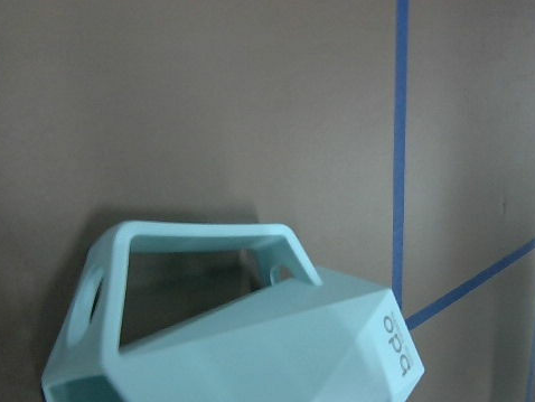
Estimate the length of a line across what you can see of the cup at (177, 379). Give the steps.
Physical size ≈ 12.0 cm
Edges: (43, 377), (416, 383)
Size in the image = √((416 − 43)² + (383 − 377)²) = 373 px
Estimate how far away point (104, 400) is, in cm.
16.3
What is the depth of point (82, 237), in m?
0.152
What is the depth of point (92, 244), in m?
0.155
